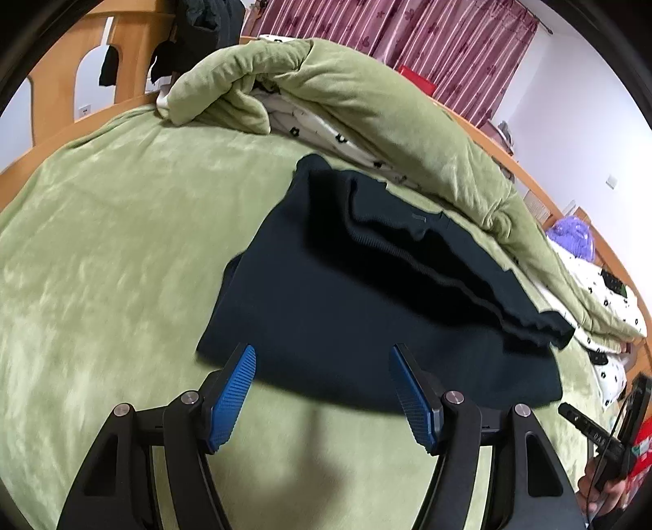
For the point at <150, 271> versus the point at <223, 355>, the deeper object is the point at <150, 271>.
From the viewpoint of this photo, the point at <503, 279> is forty-three centimetres away.
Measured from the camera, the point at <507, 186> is fifty-six centimetres away.
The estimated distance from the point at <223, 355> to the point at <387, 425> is fourteen centimetres.
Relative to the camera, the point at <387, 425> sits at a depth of eighteen centimetres.
